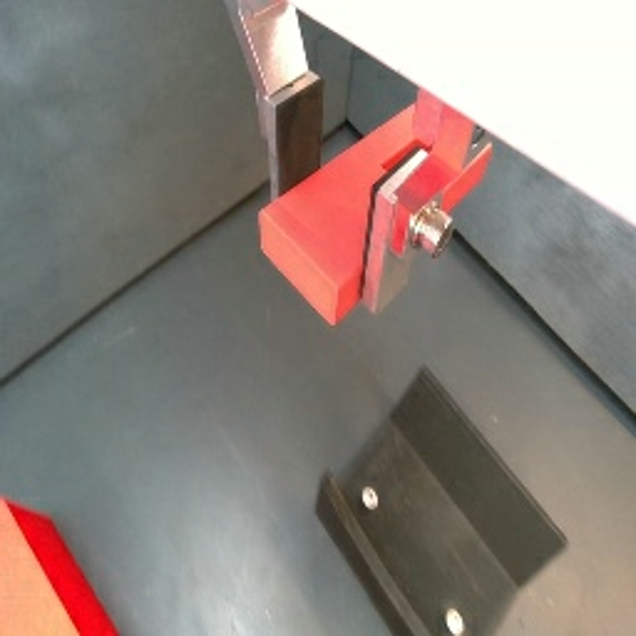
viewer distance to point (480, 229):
13.9 inches
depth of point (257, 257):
14.0 inches
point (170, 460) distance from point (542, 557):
10.1 inches
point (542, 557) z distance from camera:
9.7 inches
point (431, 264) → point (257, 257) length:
6.3 inches
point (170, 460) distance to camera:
11.2 inches
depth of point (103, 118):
12.0 inches
